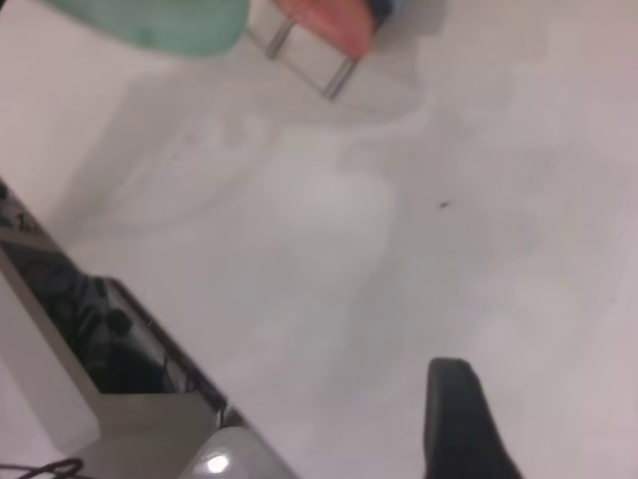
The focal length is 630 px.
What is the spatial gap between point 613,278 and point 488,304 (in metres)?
0.081

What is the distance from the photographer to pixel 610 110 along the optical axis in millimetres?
430

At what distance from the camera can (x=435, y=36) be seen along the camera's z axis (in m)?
0.509

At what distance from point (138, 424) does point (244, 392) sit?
2.731ft

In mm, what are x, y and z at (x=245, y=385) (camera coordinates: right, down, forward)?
(-62, 124, 535)

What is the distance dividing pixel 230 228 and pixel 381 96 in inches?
7.08

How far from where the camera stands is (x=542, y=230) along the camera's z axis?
437 millimetres

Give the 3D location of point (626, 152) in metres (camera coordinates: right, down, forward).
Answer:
(0.201, -0.057, 0.420)

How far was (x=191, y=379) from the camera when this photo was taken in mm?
1547

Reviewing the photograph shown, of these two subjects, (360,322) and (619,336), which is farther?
(360,322)

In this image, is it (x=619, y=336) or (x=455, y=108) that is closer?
(x=619, y=336)

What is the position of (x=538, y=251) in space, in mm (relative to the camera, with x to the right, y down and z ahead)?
(150, 8, 435)

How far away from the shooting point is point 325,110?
550 millimetres

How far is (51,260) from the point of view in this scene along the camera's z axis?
1706 millimetres

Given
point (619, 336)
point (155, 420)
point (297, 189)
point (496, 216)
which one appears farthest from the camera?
point (155, 420)

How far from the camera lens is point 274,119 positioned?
57.7 cm

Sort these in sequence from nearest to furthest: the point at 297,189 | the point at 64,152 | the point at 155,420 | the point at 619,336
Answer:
1. the point at 619,336
2. the point at 297,189
3. the point at 64,152
4. the point at 155,420

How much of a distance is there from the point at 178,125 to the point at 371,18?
240 mm

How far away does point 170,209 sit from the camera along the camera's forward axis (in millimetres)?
621

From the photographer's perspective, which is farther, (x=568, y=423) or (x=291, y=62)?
(x=291, y=62)

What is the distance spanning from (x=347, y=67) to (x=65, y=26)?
0.416m

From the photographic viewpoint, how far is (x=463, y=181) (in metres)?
0.473

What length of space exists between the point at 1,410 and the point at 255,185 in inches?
33.12
